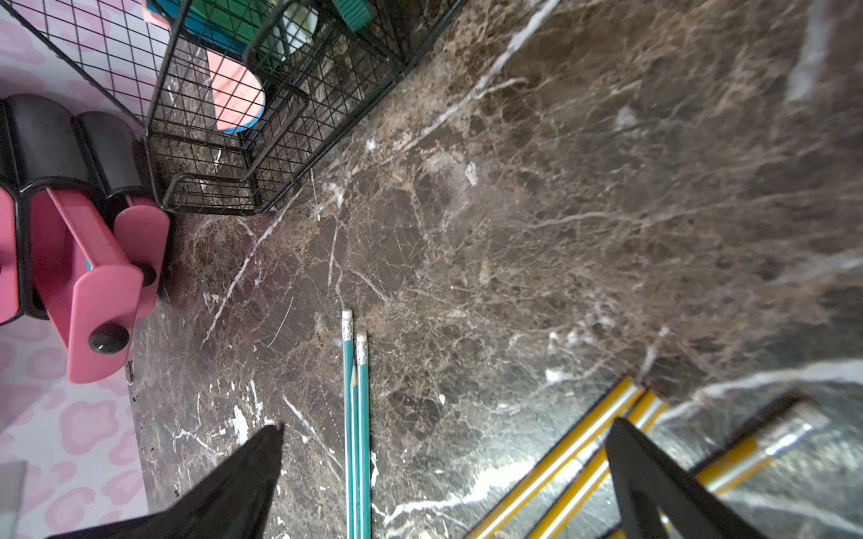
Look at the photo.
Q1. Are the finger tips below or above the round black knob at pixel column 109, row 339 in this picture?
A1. Below

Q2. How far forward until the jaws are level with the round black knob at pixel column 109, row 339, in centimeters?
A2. 19.0 cm

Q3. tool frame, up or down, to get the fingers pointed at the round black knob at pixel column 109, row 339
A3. Down

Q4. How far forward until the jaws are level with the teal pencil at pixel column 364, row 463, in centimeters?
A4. 7.1 cm

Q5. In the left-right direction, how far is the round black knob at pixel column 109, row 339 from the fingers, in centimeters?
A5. Left by 34.2 cm

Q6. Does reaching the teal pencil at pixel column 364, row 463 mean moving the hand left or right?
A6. Left

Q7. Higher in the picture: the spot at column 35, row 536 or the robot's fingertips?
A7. The robot's fingertips

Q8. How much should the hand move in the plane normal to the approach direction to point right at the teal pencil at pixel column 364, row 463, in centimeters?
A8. Left by 4.9 cm, down by 11.9 cm

